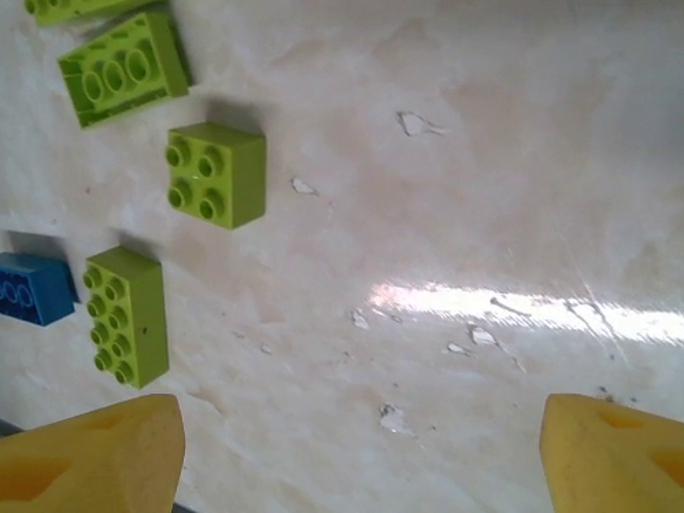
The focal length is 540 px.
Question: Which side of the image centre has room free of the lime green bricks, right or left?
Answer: Right.

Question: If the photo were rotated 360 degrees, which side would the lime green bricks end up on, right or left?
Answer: Left.

